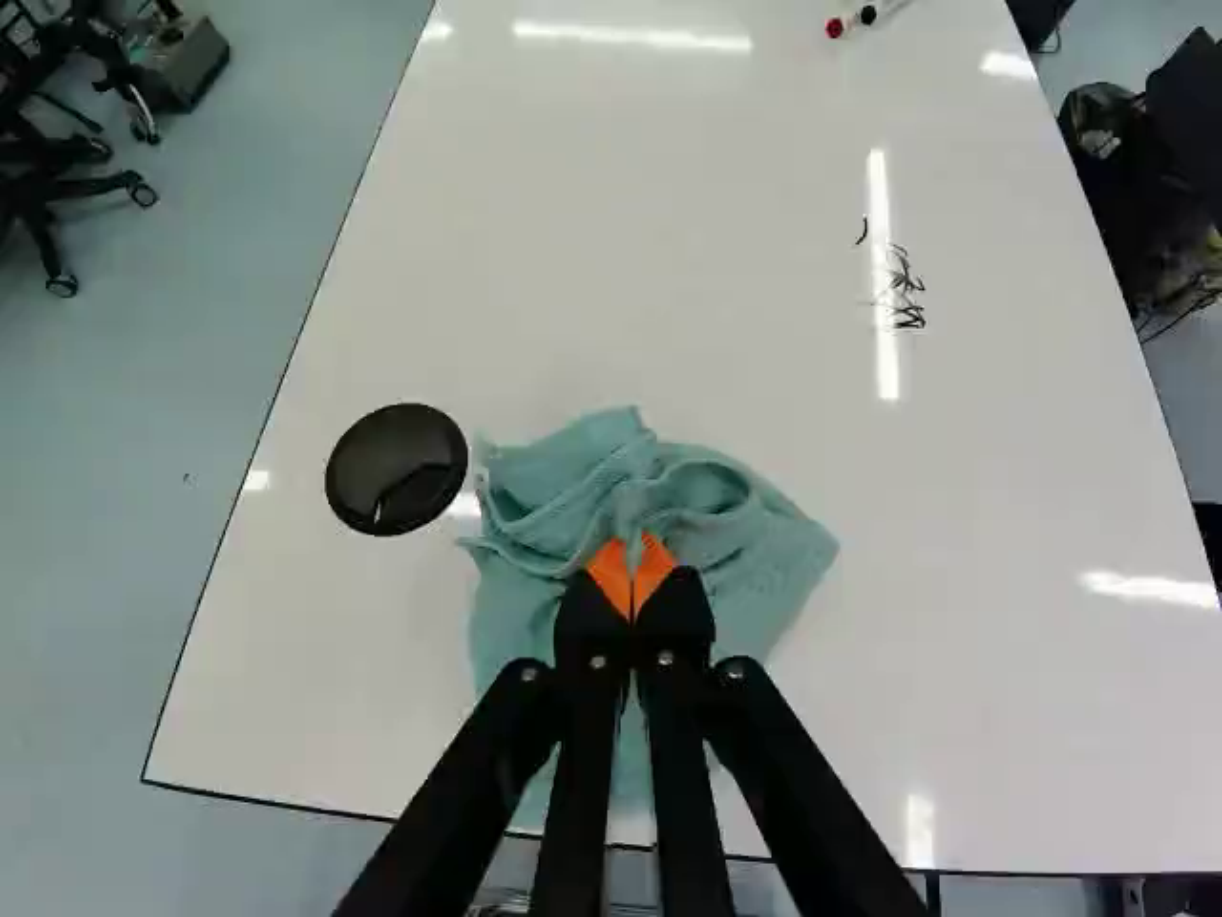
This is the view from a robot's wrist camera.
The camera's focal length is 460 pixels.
Operator: To shift the view from the black disc located at [398, 472] toward the scrawl located at [907, 291], should the camera pan right or left?
Robot: Right.
Operator: Would pushing the black disc located at [398, 472] to the left, as seen from the camera, move it toward the scrawl located at [907, 291]?
Robot: No.
